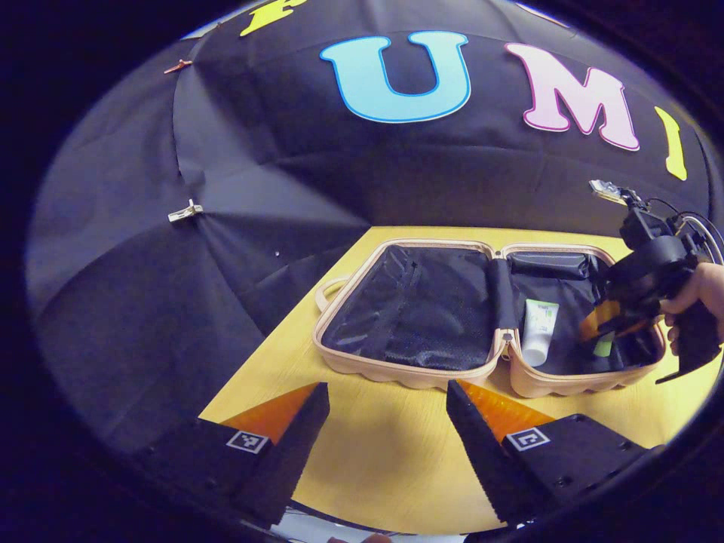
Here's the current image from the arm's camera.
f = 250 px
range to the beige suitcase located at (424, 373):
22.1 cm
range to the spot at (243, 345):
63.3 cm
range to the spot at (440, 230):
58.3 cm
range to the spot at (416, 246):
44.3 cm
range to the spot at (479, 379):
20.7 cm
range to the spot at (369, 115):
41.9 cm
